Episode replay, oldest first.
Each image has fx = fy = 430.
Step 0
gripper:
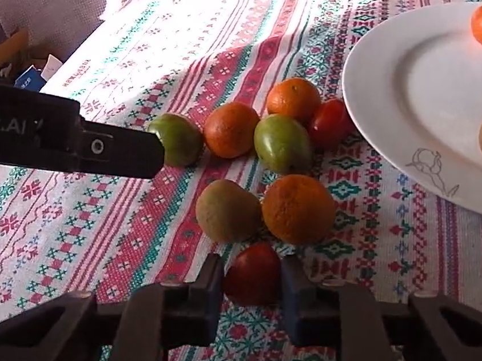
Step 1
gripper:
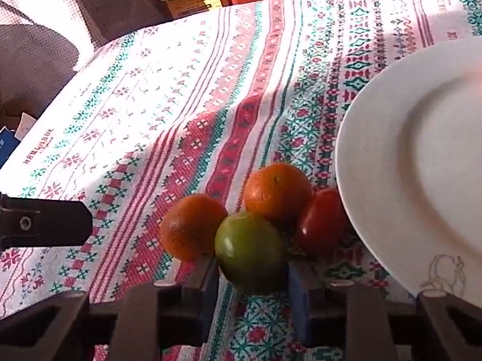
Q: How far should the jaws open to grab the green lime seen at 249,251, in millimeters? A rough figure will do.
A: Probably around 24 mm.
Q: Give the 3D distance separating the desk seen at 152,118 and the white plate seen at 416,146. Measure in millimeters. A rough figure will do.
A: That's roughly 184 mm.
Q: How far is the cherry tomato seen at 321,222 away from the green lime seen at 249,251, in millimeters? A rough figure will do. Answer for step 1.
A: ~45 mm
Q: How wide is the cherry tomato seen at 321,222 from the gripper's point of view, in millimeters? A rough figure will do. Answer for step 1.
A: Approximately 20 mm.
